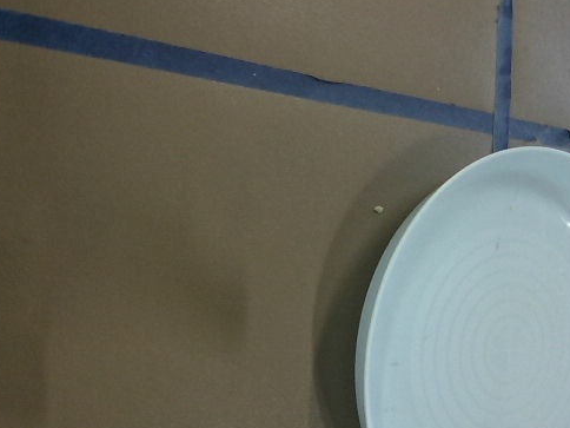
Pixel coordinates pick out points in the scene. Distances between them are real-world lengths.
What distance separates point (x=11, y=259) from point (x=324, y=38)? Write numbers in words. Fourteen centimetres.
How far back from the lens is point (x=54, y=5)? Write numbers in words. Eighteen centimetres.
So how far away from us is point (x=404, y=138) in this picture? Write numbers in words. Twenty-four centimetres.
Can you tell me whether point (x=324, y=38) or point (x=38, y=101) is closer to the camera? Point (x=38, y=101).
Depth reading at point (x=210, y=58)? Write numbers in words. Twenty centimetres.
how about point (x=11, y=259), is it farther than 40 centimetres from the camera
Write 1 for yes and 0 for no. 0
